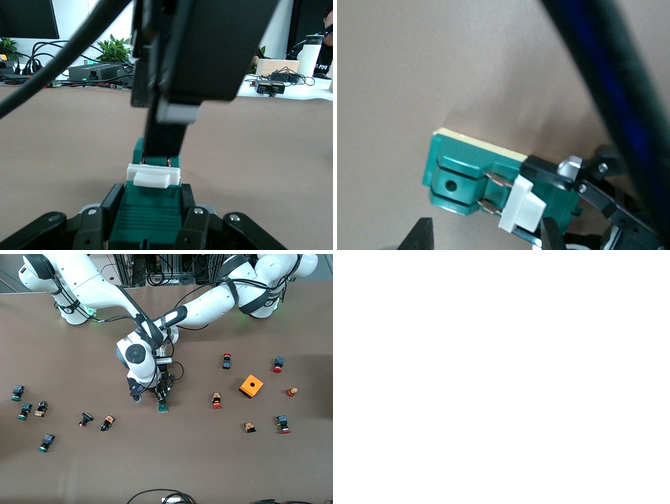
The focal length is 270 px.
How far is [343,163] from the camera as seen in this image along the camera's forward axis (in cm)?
23.9

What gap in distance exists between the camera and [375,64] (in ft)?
0.703

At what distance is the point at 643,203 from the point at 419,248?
13.0cm

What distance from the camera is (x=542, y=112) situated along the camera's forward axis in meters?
0.203

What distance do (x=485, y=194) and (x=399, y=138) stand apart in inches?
3.60

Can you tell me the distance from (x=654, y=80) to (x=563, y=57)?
0.216ft

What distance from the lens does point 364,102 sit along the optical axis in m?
0.223

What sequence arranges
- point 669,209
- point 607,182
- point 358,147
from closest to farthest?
1. point 669,209
2. point 607,182
3. point 358,147

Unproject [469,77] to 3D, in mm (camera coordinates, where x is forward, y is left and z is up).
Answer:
(205, 26, 36)

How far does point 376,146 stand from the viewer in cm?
23.1

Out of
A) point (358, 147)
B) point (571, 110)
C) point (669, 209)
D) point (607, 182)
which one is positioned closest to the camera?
point (669, 209)

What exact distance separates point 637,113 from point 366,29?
0.687ft

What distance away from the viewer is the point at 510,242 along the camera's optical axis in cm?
23.2

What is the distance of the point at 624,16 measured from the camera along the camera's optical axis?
0.179 metres

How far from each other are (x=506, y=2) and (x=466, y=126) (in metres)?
0.097

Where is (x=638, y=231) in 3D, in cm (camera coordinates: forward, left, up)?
(15.3, -8.0, -6.3)

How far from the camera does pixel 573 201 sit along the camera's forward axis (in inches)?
7.25

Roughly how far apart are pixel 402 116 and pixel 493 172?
0.309 ft

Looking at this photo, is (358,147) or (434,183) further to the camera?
(358,147)

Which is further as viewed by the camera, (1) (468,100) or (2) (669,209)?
(1) (468,100)

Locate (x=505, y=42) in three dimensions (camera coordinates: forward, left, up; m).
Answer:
(0.196, -0.002, 0.061)

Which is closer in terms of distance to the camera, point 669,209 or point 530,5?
point 669,209

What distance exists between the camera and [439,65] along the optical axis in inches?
8.14
